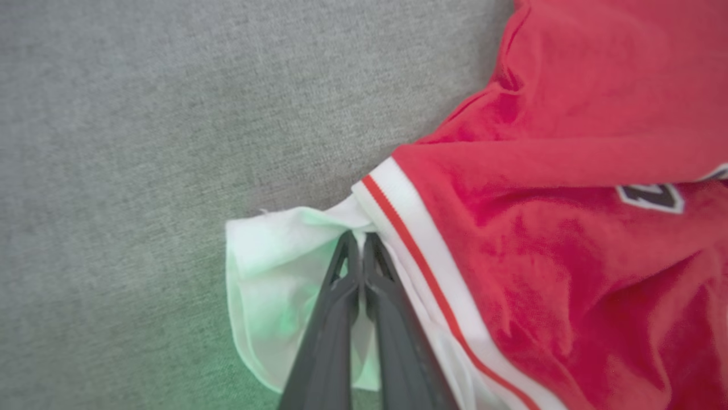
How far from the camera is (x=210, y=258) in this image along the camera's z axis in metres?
0.10

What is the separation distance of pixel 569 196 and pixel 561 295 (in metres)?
0.04

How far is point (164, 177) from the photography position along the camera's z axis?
100mm

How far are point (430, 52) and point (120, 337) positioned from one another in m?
0.16

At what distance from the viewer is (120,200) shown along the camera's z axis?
0.321ft

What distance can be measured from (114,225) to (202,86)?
6.0 cm

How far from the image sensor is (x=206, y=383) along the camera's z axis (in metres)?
0.09

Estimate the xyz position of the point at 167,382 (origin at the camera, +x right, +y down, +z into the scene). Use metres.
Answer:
(-0.067, 0.064, 0.092)

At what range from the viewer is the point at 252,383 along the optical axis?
3.68 inches

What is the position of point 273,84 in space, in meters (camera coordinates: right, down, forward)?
(-0.035, -0.044, 0.109)

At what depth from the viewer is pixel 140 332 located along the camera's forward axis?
0.305 feet

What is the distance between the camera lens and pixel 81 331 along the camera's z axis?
0.09 m

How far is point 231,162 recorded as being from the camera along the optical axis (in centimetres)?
10.3

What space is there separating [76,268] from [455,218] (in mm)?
136

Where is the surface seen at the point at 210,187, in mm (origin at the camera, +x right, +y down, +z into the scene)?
(-55, -3, 101)

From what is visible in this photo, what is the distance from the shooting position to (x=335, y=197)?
10.6 cm

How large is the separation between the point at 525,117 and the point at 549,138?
0.043 ft

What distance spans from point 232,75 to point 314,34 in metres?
0.04
